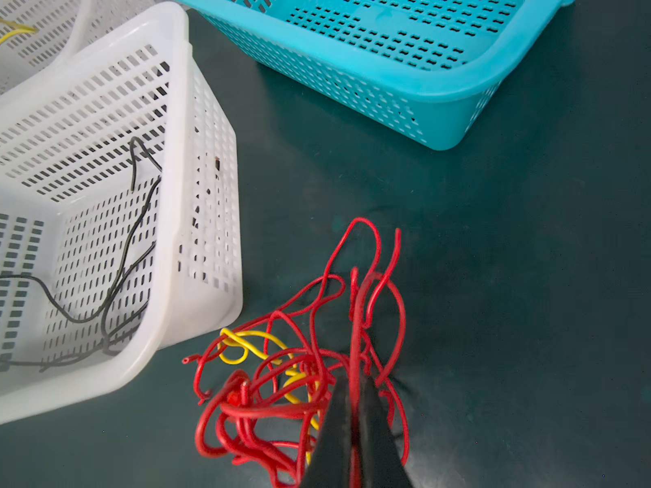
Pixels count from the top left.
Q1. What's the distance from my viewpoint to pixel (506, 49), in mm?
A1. 117 millimetres

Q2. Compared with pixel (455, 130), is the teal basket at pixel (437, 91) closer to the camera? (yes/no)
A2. yes

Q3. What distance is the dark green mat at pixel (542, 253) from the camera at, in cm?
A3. 16.8 centimetres

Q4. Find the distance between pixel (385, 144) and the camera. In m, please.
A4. 0.238 metres

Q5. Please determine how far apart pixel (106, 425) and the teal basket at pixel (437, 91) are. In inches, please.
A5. 14.5 inches

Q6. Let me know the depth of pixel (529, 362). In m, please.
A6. 0.156 metres

